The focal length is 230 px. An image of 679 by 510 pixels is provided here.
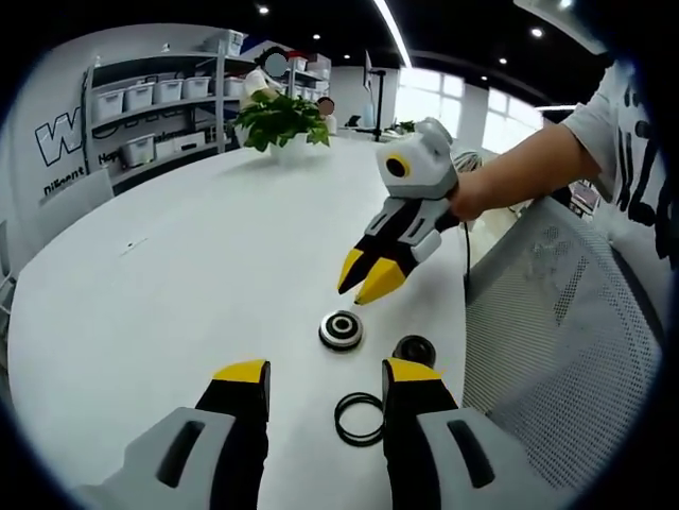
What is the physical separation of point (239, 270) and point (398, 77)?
225.36 inches

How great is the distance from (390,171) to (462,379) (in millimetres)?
227

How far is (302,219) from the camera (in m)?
0.43

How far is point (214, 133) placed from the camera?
2189 mm

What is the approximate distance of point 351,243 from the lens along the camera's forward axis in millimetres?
367

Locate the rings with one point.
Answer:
(361, 418)

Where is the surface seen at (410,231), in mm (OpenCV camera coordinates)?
(70, -27, 203)

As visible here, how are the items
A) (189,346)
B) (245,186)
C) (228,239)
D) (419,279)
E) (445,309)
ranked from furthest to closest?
(245,186) > (228,239) > (419,279) > (445,309) > (189,346)

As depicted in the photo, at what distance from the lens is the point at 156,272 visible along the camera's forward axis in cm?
27.6

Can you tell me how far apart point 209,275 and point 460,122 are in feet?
18.55

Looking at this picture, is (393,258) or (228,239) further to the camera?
(228,239)

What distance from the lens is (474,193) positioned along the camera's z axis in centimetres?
22.2

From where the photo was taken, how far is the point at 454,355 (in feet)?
0.67

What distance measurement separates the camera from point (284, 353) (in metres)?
0.20

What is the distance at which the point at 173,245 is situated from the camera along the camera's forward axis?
0.34 m

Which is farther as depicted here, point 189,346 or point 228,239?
point 228,239

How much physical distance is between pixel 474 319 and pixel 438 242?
15.6 cm

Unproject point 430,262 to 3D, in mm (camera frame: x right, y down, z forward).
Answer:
(149, 4, 336)
